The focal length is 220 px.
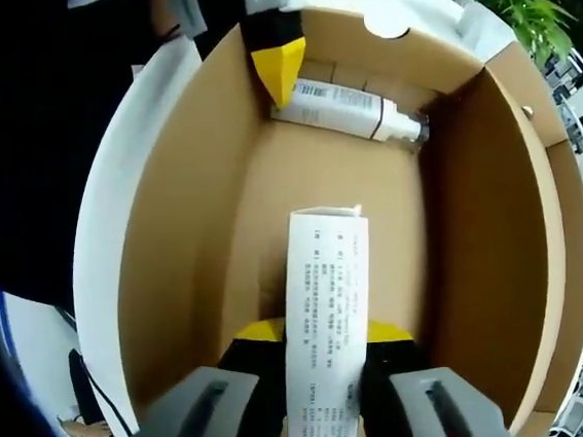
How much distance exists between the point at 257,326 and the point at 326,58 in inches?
6.44

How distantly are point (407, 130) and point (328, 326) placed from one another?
0.144 metres

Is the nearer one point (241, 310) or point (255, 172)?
point (241, 310)

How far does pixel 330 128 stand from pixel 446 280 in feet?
0.457

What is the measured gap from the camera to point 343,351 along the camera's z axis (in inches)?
2.44

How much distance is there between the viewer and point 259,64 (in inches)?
3.67

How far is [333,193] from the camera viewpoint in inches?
5.67

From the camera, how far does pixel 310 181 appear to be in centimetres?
14.6

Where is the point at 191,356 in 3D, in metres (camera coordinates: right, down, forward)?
(-0.050, 0.066, 0.081)

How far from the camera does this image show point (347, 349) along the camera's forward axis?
62mm

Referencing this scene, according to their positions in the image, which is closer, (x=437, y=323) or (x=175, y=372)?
(x=175, y=372)

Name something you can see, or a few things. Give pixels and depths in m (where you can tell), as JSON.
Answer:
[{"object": "brown cardboard shoe box", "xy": [504, 229]}, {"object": "long white printed carton", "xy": [326, 322], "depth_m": 0.065}]

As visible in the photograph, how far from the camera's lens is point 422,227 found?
137 millimetres

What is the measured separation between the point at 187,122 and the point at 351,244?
7.3 cm

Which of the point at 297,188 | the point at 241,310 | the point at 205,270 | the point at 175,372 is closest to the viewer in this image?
the point at 175,372

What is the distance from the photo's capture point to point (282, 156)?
0.494ft

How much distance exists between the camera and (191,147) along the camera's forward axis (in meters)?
0.074

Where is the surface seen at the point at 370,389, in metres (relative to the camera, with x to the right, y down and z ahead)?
(0.026, 0.060, 0.055)
